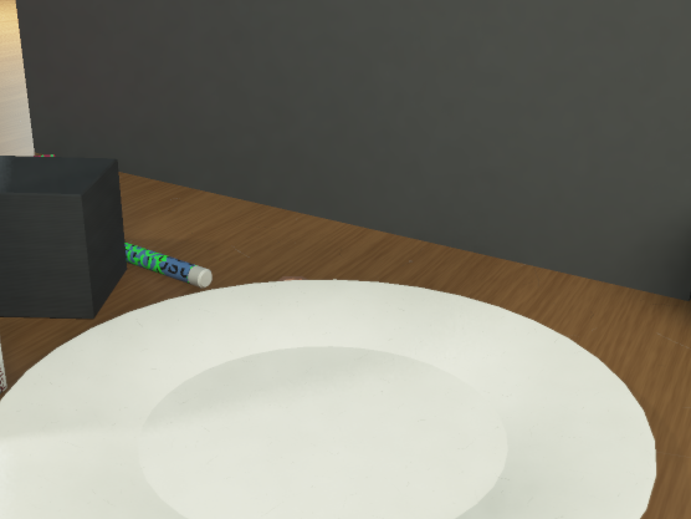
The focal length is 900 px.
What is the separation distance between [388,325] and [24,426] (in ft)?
0.514

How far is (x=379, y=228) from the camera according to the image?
535 mm

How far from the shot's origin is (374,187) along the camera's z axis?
1.732ft

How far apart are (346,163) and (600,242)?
15.8 centimetres

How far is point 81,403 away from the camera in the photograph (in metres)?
0.327

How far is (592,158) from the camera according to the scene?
451mm

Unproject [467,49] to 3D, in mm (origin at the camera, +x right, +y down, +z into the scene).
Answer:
(64, -110, 470)

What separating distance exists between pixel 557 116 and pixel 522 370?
15.7 centimetres

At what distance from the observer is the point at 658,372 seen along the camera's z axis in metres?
0.376

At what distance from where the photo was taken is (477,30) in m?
0.464

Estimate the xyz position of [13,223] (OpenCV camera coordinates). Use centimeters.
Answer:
(-14.6, -1.6, 40.1)

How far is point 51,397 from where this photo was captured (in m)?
0.328

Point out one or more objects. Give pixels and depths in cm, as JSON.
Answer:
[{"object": "block", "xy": [51, 234], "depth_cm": 40.2}, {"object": "plate", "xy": [317, 464], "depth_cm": 30.5}, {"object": "pen", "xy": [168, 265], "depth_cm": 45.9}]

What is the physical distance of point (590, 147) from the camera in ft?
1.475
